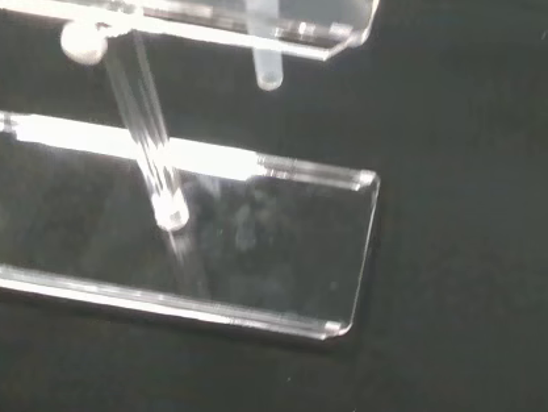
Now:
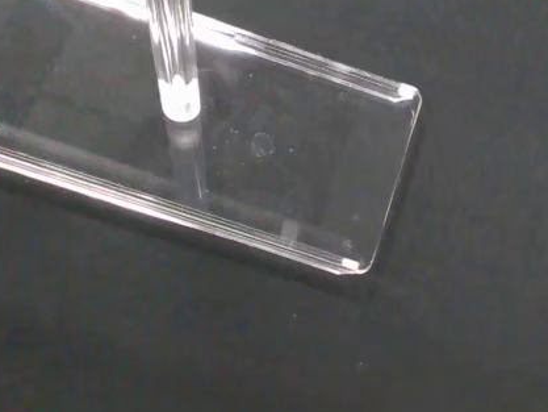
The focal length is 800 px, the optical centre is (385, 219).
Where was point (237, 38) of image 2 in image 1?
[214, 153]
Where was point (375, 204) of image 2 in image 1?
[349, 274]
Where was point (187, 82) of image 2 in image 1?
[173, 193]
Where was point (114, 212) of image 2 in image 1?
[123, 312]
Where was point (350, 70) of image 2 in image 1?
[314, 166]
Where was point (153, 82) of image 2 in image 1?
[148, 201]
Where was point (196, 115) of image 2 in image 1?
[186, 221]
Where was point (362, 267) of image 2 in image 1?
[342, 328]
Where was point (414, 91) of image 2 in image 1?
[373, 175]
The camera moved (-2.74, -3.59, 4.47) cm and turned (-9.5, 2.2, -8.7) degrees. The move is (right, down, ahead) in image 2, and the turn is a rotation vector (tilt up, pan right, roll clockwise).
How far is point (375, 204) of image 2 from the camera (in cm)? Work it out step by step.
Match in image 1: (349, 274)
Lens distortion: small
Without the rotation = (349, 274) rotated by (9.5, -2.2, 8.7) degrees = (320, 133)
Disparity in y = 133 - 204 = -71 px
Pixels from centre = 133 - 219 = -86 px
Depth = (focal length × move down - pixels from centre × move ahead) / disparity = (800 × (-3.59) - (-86) × 4.47) / (-71) = (-2872 - (-384.42)) / (-71) = -2487.58 / (-71) = 35.0 cm
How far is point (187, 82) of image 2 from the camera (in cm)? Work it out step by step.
Match in image 1: (173, 193)
Lens distortion: small
Without the rotation = (173, 193) rotated by (9.5, -2.2, 8.7) degrees = (151, 22)
Disparity in y = 22 - 82 = -60 px
Pixels from centre = 22 - 219 = -197 px
Depth = (focal length × move down - pixels from centre × move ahead) / disparity = (800 × (-3.59) - (-197) × 4.47) / (-60) = (-2872 - (-880.59)) / (-60) = -1991.41 / (-60) = 33.2 cm
